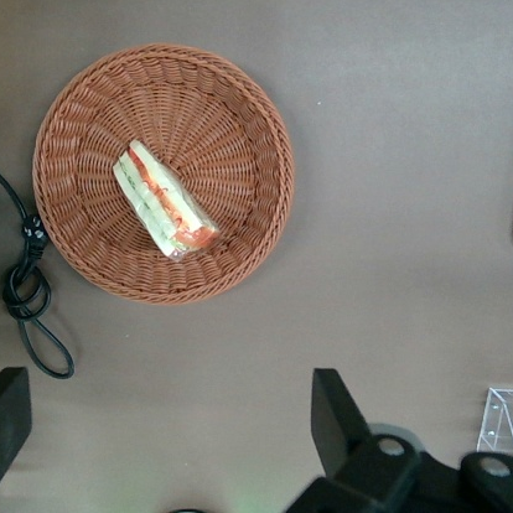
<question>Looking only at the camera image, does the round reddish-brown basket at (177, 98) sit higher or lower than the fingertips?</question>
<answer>higher</answer>
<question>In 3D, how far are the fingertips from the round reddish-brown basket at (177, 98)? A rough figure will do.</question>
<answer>about 44cm</answer>
